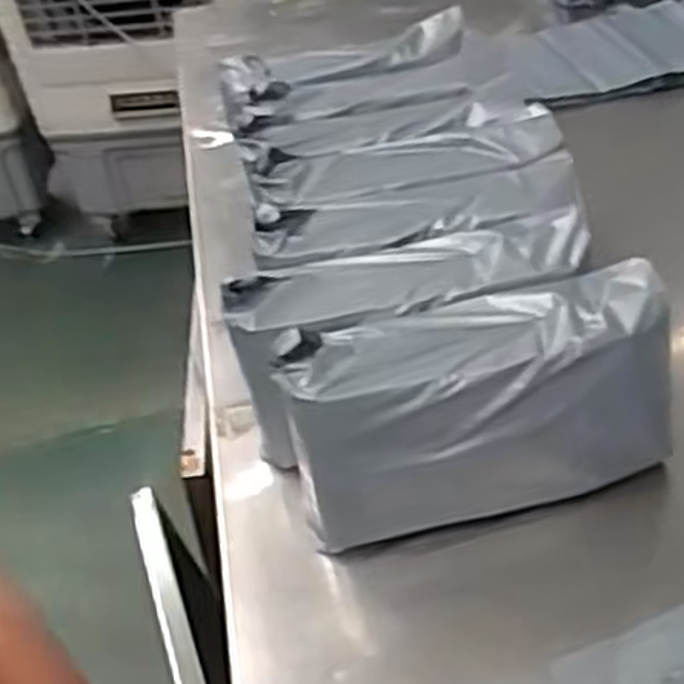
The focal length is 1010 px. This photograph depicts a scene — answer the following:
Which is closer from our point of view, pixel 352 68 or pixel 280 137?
pixel 280 137

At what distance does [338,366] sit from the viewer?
2.216 ft

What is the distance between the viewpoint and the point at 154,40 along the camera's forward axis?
240.5 centimetres

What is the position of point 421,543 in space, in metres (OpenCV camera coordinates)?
(0.058, 0.147, 0.731)

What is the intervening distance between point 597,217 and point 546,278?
454mm

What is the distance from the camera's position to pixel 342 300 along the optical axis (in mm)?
745

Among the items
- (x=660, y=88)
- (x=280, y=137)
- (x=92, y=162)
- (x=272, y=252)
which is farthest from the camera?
(x=92, y=162)

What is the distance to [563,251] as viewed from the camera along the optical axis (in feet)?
2.449

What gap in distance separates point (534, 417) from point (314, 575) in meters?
0.198

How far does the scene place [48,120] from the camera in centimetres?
265.4

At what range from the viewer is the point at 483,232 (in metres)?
0.793

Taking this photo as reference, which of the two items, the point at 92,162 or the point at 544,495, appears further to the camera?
the point at 92,162

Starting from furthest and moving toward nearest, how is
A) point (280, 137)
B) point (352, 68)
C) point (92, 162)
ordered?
point (92, 162), point (352, 68), point (280, 137)

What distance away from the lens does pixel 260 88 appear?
1.062 metres

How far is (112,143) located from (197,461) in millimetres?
1865

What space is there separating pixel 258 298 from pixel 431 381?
152mm

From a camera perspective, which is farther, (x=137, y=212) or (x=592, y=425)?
(x=137, y=212)

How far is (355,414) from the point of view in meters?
0.670

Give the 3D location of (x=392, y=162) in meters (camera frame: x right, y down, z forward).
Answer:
(0.047, -0.159, 0.910)

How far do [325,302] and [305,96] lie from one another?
1.300 feet

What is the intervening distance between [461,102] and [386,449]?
0.446 meters

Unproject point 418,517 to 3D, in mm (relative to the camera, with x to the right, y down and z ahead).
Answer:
(55, 126, 721)

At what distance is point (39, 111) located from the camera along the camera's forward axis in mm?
2648
